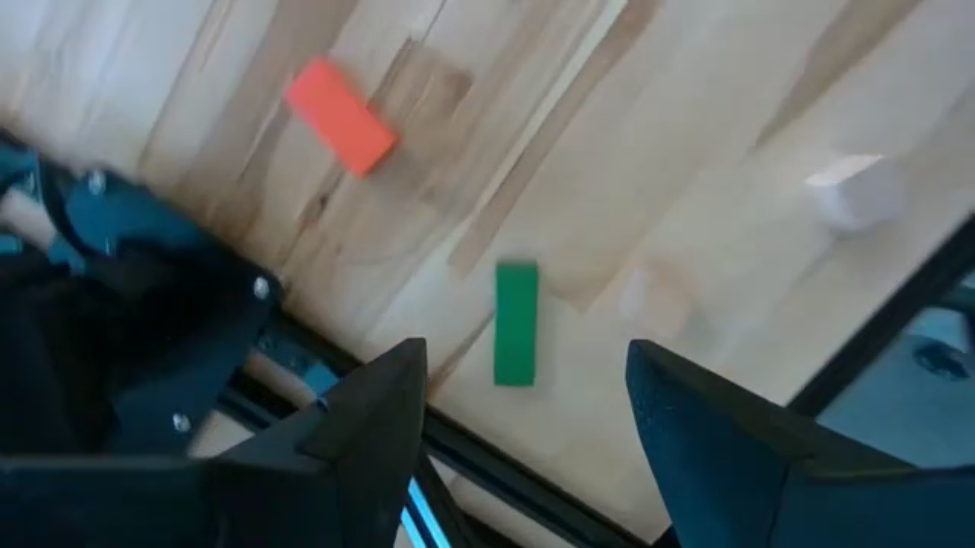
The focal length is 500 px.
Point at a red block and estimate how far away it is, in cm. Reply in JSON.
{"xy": [342, 116], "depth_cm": 26.5}
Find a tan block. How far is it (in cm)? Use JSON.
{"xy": [850, 189], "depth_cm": 25.4}
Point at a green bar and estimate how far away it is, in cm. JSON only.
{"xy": [515, 323], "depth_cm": 29.8}
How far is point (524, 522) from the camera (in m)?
0.324
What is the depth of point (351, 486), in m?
0.061
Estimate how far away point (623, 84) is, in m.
0.271
